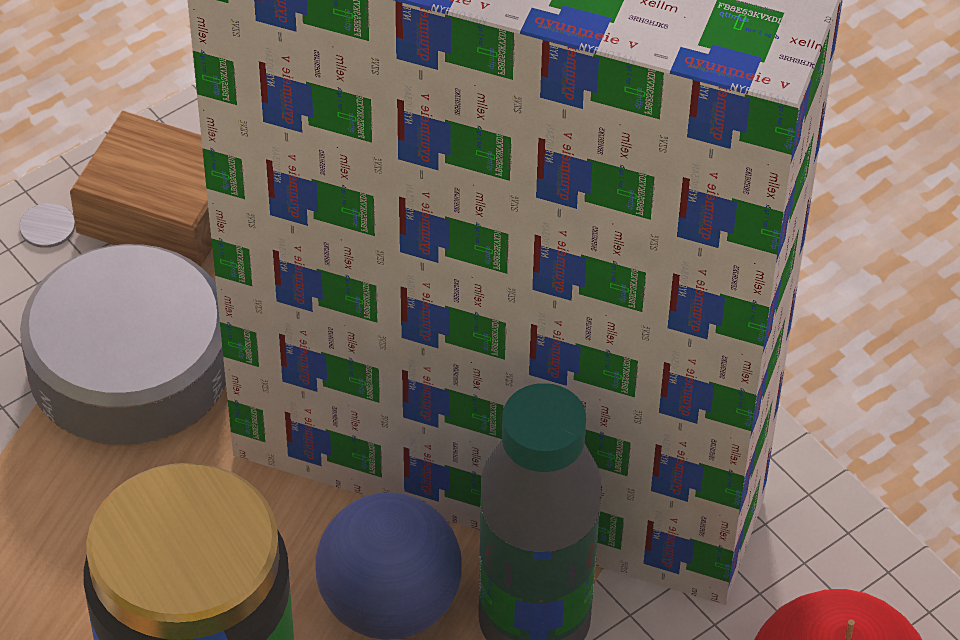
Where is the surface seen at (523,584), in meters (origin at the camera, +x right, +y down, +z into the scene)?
(0.016, 0.099, 1.056)

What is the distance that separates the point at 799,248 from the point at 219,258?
217 mm

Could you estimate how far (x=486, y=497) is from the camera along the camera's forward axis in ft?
3.40

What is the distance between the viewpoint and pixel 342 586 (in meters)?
1.07

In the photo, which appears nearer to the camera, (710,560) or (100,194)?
(710,560)

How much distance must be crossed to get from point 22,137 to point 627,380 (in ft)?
3.79

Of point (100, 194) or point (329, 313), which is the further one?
point (100, 194)

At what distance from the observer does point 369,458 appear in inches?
44.29

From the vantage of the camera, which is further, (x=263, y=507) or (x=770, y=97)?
(x=263, y=507)

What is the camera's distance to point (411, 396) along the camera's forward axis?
108.2cm

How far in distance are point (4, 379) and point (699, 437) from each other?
315 mm

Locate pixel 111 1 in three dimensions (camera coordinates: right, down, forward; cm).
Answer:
(-28.5, -24.7, 219.0)

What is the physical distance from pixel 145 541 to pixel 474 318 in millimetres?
152

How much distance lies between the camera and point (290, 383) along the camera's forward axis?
1104 millimetres

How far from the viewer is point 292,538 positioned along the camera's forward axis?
113.5 centimetres

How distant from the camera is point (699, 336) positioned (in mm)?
993

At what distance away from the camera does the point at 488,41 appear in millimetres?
914
